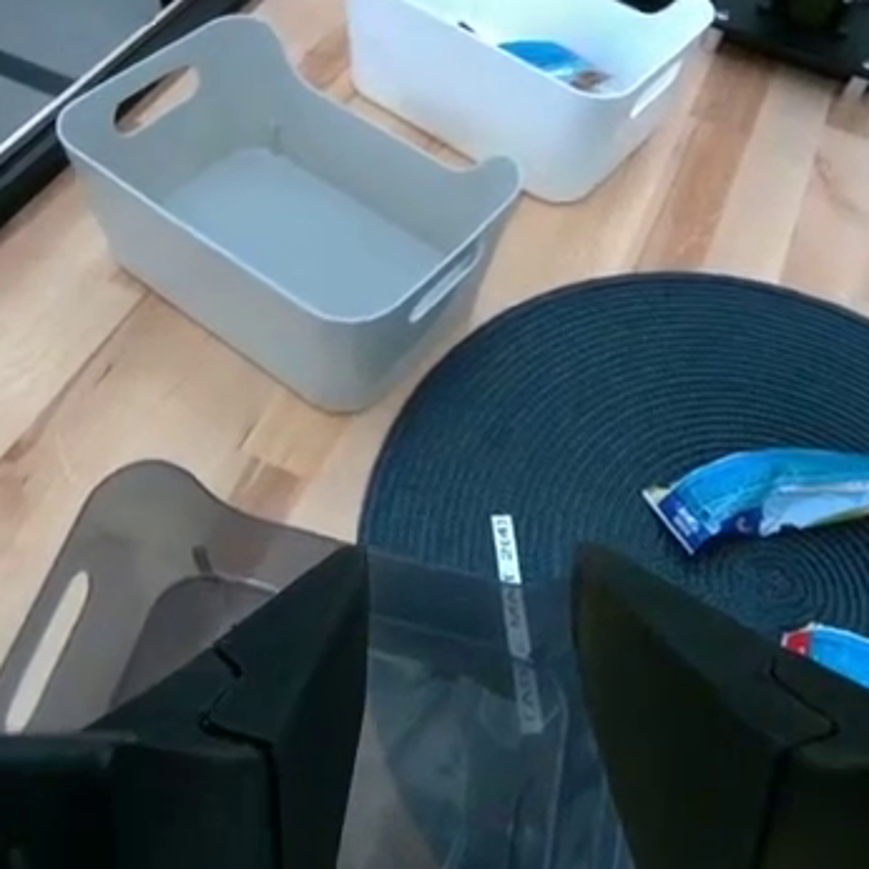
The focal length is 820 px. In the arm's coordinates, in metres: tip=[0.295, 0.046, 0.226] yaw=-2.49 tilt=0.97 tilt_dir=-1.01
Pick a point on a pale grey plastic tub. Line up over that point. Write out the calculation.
Pale grey plastic tub: at (300, 227)
Where the gripper would land: (360, 860)
Error right in the image ~ -0.044 m
Error up in the image ~ 0.319 m
Image right, in the arm's axes = (cos(yaw), sin(yaw)) = (cos(-2.49), sin(-2.49)) = (-0.795, -0.606)
Image up, in the arm's axes = (-sin(yaw), cos(yaw)) = (0.606, -0.795)
Move = error right * image right + error up * image up = -0.044 * (-0.795, -0.606) + 0.319 * (0.606, -0.795) = (0.228, -0.227) m
New position = tip + move = (0.295, 0.046) + (0.228, -0.227) = (0.523, -0.181) m
Distance to move = sqrt(0.228**2 + (-0.227)**2) = 0.322 m
Lined up to begin with (within 0.02 m)? 0.322 >= 0.02, so no
